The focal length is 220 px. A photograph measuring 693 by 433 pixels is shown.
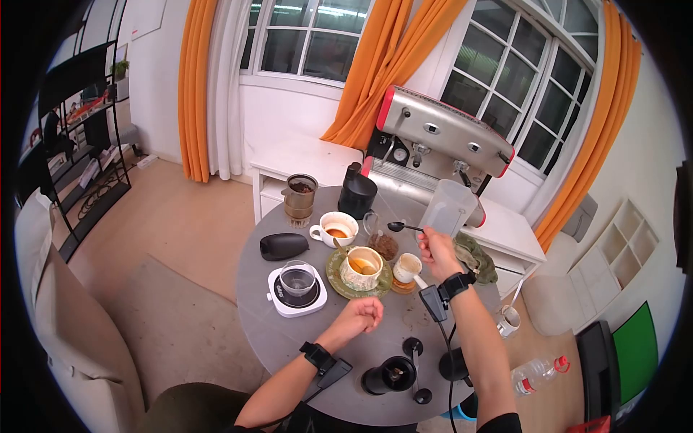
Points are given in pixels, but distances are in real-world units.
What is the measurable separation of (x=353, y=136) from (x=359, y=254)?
98.0 cm

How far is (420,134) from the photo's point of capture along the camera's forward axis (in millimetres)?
826

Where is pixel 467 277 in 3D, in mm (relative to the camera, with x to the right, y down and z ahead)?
(192, 101, 333)

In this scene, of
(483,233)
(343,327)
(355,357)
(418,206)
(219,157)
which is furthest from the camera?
(219,157)

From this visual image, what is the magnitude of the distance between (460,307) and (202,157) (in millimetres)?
1790

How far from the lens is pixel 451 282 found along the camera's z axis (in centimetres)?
34.3

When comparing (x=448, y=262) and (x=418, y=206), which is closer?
(x=448, y=262)

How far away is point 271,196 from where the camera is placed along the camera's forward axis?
3.813ft

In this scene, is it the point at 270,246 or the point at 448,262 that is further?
the point at 270,246

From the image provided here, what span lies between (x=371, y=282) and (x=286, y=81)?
4.654ft

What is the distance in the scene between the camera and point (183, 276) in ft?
3.20

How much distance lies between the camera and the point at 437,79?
1094 millimetres

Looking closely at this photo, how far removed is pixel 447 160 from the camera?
3.351ft

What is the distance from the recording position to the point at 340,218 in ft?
2.06

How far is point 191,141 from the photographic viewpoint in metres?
1.25

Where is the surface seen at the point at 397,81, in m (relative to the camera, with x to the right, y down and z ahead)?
(0.246, -0.766, 1.063)

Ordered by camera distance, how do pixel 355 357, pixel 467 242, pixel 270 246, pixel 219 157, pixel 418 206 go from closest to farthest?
pixel 355 357 < pixel 270 246 < pixel 467 242 < pixel 418 206 < pixel 219 157

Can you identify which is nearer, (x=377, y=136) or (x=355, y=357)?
(x=355, y=357)

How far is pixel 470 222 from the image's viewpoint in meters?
1.01

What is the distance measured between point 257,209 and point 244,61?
3.596ft

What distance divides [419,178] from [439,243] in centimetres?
68.3

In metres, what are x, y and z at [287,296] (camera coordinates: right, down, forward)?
(-0.144, 0.170, 0.444)

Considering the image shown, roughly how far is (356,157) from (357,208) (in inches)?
25.06
